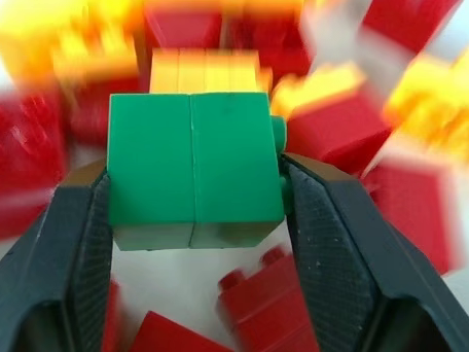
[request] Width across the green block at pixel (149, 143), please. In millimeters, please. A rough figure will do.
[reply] ~18 millimetres
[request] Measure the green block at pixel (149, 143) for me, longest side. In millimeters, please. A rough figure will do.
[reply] ~38 millimetres
